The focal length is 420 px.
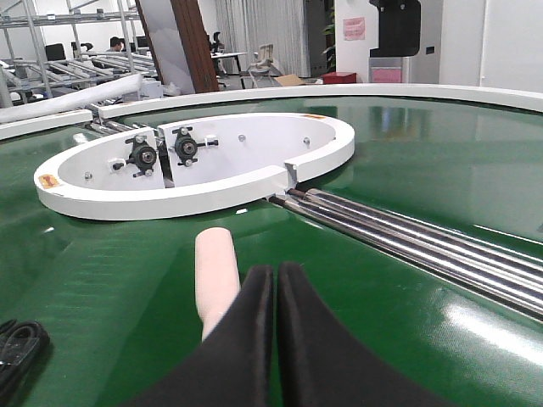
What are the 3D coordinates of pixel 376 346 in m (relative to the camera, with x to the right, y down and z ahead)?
(0.085, 0.128, 0.344)

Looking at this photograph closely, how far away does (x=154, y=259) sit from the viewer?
514 millimetres

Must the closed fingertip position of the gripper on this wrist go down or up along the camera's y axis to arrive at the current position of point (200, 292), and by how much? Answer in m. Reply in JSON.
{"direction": "down", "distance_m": 0.054}

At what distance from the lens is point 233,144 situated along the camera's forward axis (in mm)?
1154

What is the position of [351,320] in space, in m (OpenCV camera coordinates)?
(0.071, 0.117, 0.375)

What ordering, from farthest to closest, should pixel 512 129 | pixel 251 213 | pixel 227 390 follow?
pixel 512 129 → pixel 251 213 → pixel 227 390

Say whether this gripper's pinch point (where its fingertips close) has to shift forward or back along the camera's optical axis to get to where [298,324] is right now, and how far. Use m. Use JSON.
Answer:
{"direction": "back", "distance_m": 0.036}

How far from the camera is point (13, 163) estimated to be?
102.5 cm

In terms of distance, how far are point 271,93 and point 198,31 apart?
590mm

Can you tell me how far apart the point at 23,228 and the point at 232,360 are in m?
0.68

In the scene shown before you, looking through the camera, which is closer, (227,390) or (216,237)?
(227,390)

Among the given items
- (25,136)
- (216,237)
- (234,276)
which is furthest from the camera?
(25,136)

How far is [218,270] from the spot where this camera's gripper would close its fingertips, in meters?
0.25

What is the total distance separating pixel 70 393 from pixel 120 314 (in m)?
0.10

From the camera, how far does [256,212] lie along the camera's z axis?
2.029ft

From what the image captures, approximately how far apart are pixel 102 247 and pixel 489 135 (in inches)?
30.87

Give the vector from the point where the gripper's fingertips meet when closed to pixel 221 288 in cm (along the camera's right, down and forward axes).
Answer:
(-4.0, 4.9, 21.7)

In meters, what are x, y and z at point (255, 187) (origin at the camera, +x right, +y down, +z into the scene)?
(-0.024, -0.003, 0.640)

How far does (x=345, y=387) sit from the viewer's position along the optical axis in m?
0.06

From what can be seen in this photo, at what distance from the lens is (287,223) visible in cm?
57.3

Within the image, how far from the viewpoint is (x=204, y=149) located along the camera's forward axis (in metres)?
1.14

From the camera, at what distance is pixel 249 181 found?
0.64 metres

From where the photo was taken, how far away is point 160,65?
2323 mm

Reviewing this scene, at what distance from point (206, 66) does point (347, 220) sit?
1675mm

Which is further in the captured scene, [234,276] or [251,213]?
[251,213]

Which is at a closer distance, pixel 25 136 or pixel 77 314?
pixel 77 314

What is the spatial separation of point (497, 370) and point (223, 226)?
36.7cm
